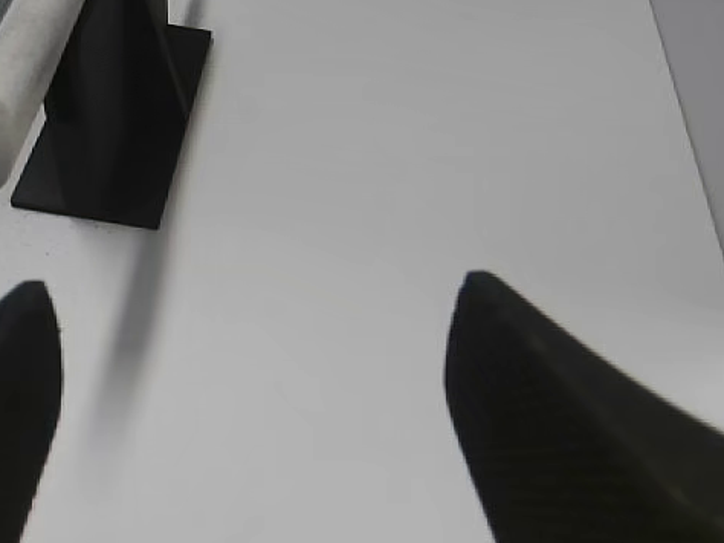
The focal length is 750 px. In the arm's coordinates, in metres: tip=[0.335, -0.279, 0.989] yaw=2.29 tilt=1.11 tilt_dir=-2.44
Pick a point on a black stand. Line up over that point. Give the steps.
Black stand: at (127, 80)
Spot straight below the gripper: below the picture
Gap right in the picture ≈ -0.056 m
Gap up in the picture ≈ 0.226 m
Picture right, in the arm's axes = (cos(yaw), sin(yaw)) = (cos(2.29), sin(2.29)) = (-0.659, 0.752)
Picture up, in the arm's axes = (-sin(yaw), cos(yaw)) = (-0.752, -0.659)
Move = gap right × picture right + gap up × picture up = -0.056 × (-0.659, 0.752) + 0.226 × (-0.752, -0.659) = (-0.133, -0.191) m
Goal = tip + move = (0.335, -0.279) + (-0.133, -0.191) = (0.202, -0.470) m
Length of the move = √((-0.133)² + (-0.191)²) = 0.233 m
Lined up to begin with (within 0.02 m)? 0.233 ≥ 0.02, so no
